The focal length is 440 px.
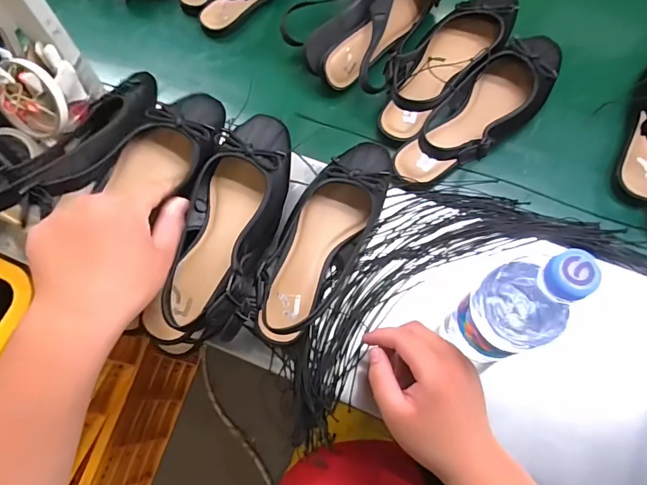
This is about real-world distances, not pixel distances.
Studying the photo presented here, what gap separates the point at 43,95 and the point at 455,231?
1.528ft

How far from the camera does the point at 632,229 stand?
53.2 cm

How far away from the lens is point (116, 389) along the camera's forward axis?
80.0 centimetres

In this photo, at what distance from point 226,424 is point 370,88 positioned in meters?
0.948

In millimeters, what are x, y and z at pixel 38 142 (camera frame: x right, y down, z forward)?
(-318, -112, 486)

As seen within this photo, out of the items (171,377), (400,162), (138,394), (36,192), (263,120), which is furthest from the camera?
(171,377)

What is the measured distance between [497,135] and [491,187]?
0.207 feet

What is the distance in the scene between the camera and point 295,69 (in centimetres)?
62.0

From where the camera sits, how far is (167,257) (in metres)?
0.374

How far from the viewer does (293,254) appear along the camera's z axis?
18.35 inches

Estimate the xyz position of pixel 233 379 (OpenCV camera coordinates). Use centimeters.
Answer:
(-24.1, 36.9, 116.9)

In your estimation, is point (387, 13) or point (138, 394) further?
point (138, 394)

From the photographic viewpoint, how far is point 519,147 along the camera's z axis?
558mm

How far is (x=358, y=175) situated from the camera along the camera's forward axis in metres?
0.464

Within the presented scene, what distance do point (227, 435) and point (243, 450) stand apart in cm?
5.7

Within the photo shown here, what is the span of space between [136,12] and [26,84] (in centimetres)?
28.6

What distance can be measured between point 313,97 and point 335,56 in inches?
2.37

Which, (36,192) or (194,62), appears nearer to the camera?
(36,192)

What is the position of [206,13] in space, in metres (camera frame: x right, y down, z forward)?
(-0.167, -0.328, 0.623)

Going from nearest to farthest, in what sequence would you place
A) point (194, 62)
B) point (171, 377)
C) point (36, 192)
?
point (36, 192)
point (194, 62)
point (171, 377)

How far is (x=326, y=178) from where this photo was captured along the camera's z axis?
0.471 m

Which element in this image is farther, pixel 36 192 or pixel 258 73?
pixel 258 73

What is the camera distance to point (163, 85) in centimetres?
58.5
